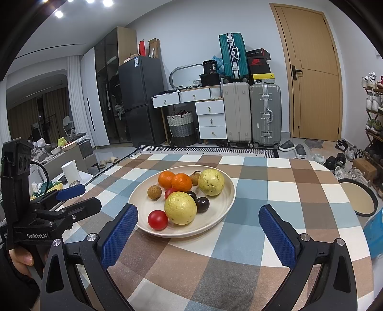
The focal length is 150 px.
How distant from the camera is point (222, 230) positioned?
20.6 centimetres

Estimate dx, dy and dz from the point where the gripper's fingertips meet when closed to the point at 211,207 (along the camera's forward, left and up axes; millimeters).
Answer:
(123, -21, -38)

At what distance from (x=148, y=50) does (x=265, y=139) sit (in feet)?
7.939

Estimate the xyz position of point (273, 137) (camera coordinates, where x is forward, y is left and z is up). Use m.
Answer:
(1.543, -0.881, 0.319)

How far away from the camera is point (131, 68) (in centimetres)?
169.4

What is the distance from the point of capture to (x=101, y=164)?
1.798 meters

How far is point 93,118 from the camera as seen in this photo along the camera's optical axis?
2.612 meters

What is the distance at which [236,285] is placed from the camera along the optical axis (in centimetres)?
12.4

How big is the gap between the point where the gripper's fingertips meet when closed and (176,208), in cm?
8.3

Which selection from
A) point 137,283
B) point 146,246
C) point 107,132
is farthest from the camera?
point 107,132

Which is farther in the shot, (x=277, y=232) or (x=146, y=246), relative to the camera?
(x=146, y=246)

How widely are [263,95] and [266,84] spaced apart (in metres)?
0.144

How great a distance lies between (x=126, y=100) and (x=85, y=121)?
1700 mm

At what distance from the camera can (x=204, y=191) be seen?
0.869 feet

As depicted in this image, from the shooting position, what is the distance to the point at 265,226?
9.1cm

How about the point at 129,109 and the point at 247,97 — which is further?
the point at 129,109

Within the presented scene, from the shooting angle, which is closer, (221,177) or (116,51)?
(221,177)

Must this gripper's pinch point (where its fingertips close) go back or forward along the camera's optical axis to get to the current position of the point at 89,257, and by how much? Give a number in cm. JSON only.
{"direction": "back", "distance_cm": 8.5}

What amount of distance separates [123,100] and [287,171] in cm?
249.2

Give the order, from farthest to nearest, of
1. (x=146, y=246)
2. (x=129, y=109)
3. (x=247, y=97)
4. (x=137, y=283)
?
(x=129, y=109) > (x=247, y=97) > (x=146, y=246) > (x=137, y=283)

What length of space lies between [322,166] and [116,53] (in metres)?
3.081

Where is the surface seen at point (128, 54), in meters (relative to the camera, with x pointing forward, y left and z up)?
(1.798, 1.209, 1.938)

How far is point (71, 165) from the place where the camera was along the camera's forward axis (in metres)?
0.577

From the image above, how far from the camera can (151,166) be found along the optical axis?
464mm

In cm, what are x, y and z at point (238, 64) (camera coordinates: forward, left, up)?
(138.0, -47.4, 117.8)

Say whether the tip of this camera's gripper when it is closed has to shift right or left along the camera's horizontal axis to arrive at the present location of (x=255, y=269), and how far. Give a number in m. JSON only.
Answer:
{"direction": "right", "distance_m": 0.069}

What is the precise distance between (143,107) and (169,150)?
76.8 cm
